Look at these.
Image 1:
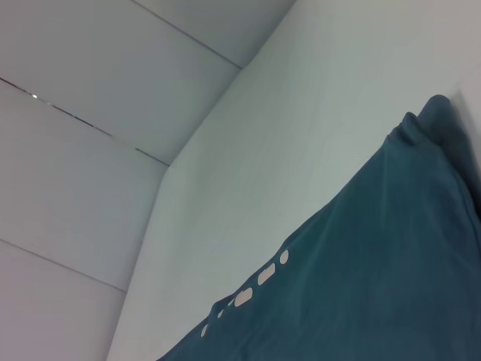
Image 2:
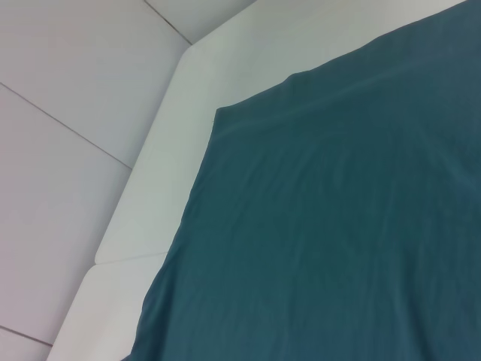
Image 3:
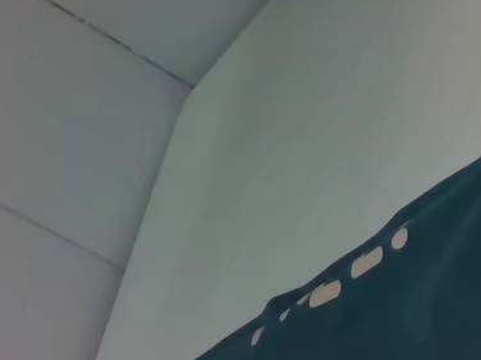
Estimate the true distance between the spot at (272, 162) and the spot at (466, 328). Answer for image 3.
The distance is about 43.5 cm.
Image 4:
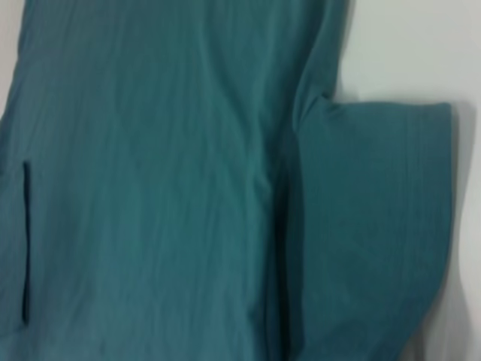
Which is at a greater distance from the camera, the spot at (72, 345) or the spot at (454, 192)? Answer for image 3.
The spot at (72, 345), I'd say.
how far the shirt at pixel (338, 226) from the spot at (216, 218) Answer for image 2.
Somewhere around 22.1 cm.
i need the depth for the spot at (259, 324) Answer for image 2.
The depth is 48.0 cm.
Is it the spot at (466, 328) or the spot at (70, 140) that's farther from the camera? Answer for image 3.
The more distant is the spot at (70, 140).
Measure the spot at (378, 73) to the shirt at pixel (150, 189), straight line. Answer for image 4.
Estimated: 19.9 cm.
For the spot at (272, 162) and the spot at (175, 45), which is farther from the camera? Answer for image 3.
The spot at (175, 45) is further.
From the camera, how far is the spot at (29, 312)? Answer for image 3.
103.0 cm or so.
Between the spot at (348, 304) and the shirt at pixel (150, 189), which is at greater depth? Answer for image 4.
The shirt at pixel (150, 189) is more distant.
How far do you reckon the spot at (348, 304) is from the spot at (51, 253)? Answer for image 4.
Somewhere around 32.9 cm.
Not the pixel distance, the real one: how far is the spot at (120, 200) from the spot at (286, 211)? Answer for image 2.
Just about 50.2 cm.
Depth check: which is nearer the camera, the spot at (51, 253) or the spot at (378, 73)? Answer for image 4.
I'd say the spot at (378, 73).
